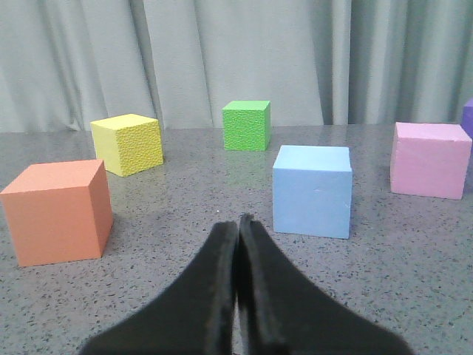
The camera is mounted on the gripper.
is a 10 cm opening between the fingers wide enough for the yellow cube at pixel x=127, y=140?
Yes.
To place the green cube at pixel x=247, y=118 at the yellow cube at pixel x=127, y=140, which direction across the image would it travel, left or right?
Left.
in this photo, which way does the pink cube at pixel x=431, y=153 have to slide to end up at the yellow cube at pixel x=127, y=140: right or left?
Left.
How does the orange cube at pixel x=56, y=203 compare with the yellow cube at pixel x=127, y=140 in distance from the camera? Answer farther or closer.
Closer.
